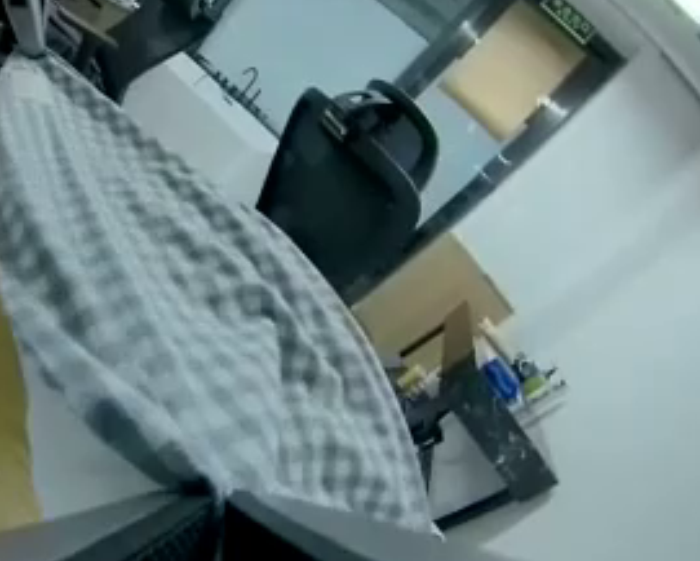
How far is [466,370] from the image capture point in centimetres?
126.6

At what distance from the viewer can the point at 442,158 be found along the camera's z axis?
274.1 centimetres

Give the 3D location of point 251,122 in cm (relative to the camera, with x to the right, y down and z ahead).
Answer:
(-65.6, -114.6, 266.1)

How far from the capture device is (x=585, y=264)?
85.50 inches

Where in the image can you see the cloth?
[169,301]

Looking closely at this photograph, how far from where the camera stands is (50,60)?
0.980 ft

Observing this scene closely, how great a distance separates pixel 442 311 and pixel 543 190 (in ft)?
3.07

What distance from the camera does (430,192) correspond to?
2.80m

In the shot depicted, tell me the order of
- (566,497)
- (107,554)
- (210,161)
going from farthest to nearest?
(210,161) > (566,497) > (107,554)

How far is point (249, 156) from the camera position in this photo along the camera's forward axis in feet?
7.25

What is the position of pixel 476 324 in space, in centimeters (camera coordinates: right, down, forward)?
(61.1, 20.4, 193.1)

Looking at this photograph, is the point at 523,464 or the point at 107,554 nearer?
the point at 107,554

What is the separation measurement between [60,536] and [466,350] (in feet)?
4.86

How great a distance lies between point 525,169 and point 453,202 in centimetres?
55.8

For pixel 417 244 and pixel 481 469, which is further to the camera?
pixel 417 244

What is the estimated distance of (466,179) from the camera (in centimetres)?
272.5

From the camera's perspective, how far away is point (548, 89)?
2499mm

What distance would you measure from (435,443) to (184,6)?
1978mm
